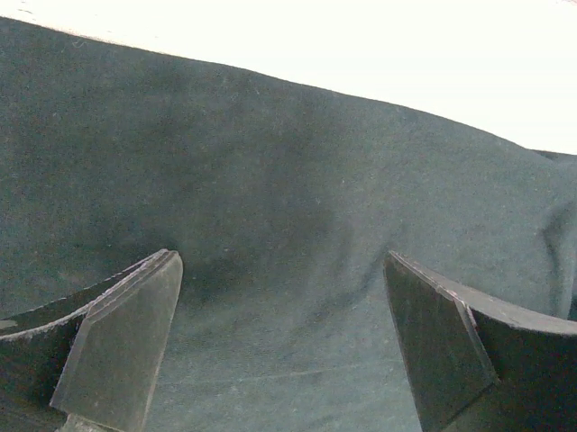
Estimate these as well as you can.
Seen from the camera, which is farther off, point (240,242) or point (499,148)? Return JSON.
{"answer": "point (499,148)"}

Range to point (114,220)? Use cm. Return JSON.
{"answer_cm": 14.1}

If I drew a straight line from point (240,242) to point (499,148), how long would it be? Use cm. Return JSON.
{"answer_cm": 16.9}

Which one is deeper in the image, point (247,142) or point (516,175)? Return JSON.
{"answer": "point (516,175)"}

